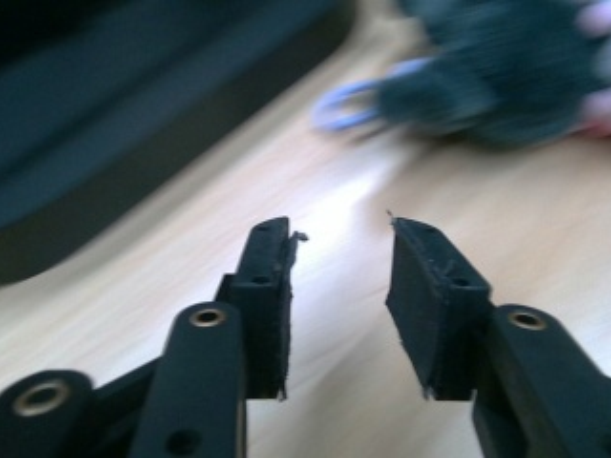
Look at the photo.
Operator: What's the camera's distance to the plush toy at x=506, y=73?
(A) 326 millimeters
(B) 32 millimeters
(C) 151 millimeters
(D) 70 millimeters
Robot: C
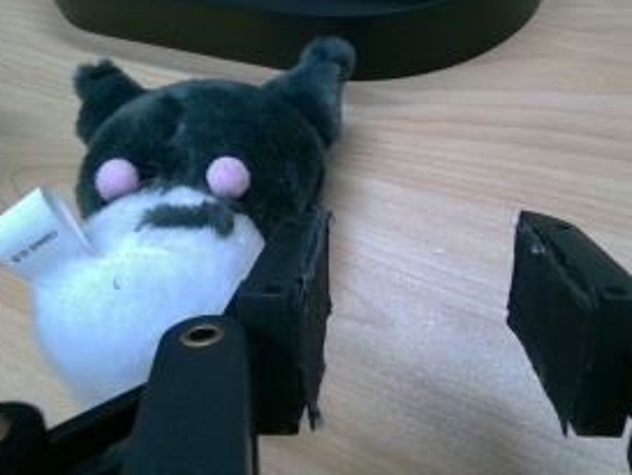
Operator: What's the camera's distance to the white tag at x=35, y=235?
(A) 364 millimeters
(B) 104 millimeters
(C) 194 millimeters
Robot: B
